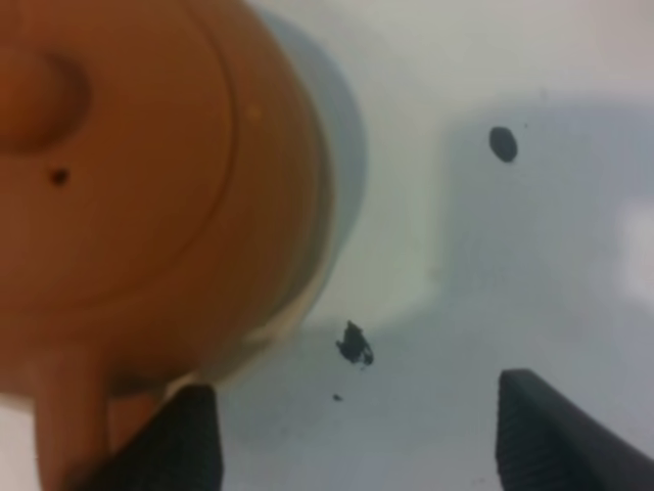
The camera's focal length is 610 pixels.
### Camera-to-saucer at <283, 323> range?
around 15.6 cm

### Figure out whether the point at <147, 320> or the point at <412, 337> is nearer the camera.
the point at <147, 320>

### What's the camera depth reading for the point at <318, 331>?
around 15.7 cm

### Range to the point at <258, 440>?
around 15.2 cm

